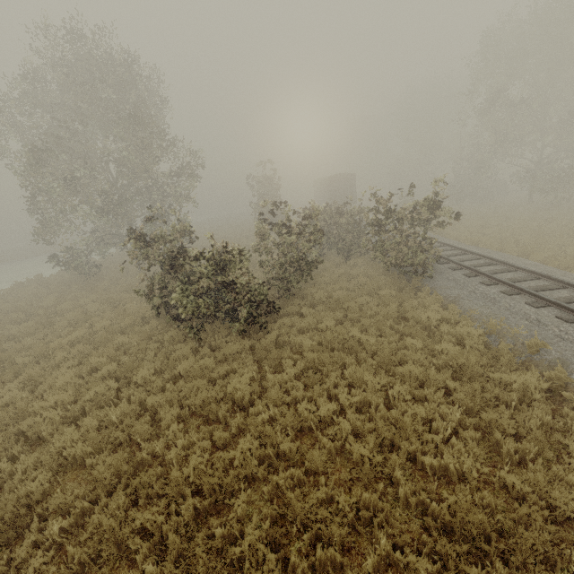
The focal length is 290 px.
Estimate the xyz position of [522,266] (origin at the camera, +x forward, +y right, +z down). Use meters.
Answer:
(11.30, 9.27, -0.79)

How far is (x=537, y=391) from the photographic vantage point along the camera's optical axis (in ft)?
18.9

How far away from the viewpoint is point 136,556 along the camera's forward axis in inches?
161

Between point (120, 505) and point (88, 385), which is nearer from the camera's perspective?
point (120, 505)

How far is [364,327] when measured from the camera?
9750mm

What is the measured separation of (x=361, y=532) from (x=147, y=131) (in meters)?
19.7

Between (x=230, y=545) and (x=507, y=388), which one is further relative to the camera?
(x=507, y=388)

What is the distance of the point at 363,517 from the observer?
14.3 ft

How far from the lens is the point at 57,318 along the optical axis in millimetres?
13734

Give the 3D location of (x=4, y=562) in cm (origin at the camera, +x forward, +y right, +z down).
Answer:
(437, -431, 420)

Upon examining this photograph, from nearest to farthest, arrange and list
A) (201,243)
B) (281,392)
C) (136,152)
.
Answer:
1. (281,392)
2. (136,152)
3. (201,243)

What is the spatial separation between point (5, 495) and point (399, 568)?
6.71 metres

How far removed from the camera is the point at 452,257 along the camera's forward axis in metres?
14.3

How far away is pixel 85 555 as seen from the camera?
4.35 m

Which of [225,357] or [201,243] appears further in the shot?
[201,243]

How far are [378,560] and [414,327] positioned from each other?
6586 mm

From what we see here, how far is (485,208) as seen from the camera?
28734 millimetres

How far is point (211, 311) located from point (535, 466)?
8.09 m

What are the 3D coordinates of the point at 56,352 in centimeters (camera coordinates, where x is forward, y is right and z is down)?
(1020, -818, 234)

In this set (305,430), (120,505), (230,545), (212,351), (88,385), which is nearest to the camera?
(230,545)

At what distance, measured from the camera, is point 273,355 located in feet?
27.2
